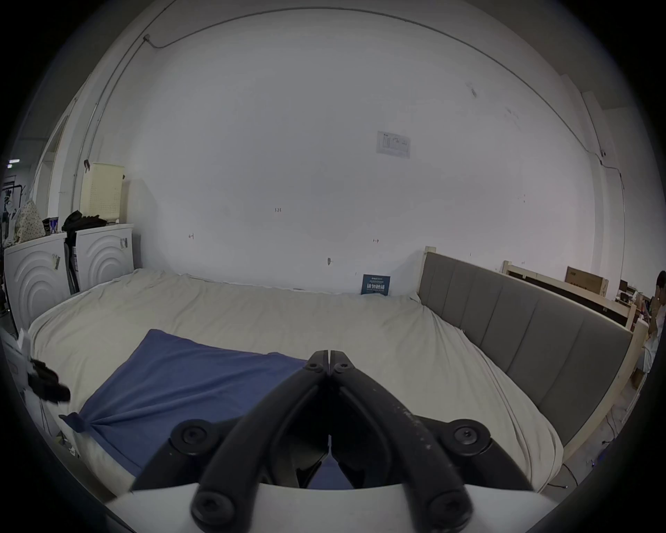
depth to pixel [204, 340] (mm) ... 512
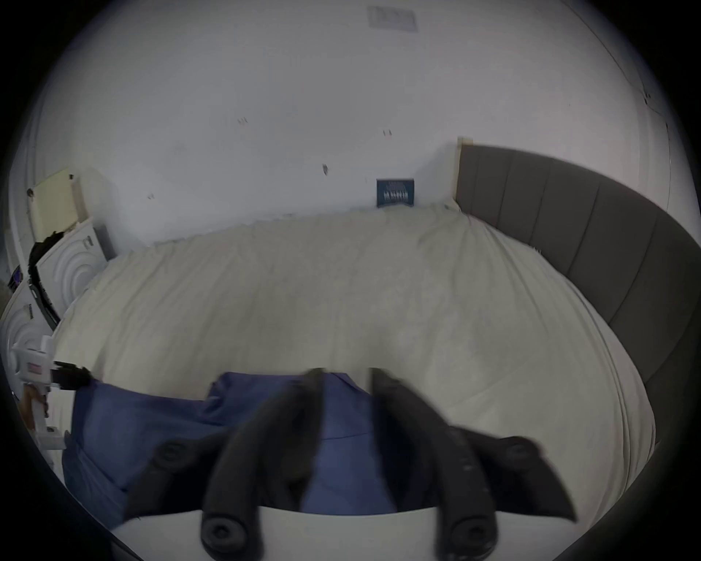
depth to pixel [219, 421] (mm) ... 172
